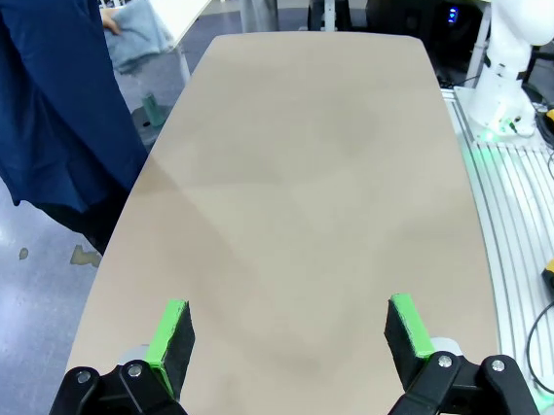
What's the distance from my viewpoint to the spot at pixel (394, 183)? 22.2 in.
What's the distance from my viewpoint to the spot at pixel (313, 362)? 16.0 in.
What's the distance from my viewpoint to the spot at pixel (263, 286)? 18.8 in.
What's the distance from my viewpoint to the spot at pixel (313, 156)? 24.2 in.
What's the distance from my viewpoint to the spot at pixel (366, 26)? 99.3 in.
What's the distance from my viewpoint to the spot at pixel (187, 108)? 29.4 in.
